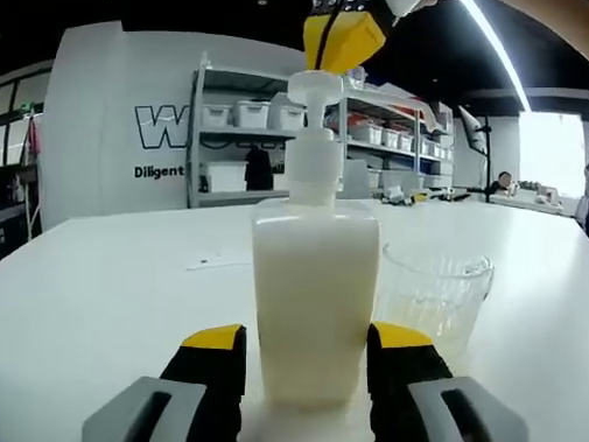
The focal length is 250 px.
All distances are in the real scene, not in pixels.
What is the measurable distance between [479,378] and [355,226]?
0.153 metres

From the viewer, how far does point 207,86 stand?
6.987 ft

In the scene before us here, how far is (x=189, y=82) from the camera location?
2128mm

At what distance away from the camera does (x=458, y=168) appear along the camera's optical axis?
13.330ft

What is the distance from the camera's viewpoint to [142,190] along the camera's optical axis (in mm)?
2117

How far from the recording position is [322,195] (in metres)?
0.120

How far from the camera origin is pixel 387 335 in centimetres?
9.5

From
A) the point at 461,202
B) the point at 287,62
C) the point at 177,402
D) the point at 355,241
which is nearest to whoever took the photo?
the point at 177,402

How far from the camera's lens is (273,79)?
81.31 inches

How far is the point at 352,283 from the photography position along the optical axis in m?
0.105

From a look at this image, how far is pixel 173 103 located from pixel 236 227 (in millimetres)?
2238

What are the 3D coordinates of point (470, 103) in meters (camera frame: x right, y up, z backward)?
(3.595, 2.434, -3.649)

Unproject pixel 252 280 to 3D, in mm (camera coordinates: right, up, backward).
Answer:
(-55, -77, -310)

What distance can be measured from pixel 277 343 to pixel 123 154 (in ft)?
8.518

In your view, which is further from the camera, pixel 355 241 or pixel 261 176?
pixel 261 176

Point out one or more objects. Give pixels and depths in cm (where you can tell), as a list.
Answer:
- cream pump bottle [316, 300]: 10.6 cm
- white table [89, 288]
- clear glass cup [433, 294]

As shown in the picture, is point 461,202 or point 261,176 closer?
point 461,202

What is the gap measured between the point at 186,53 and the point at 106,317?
2839mm
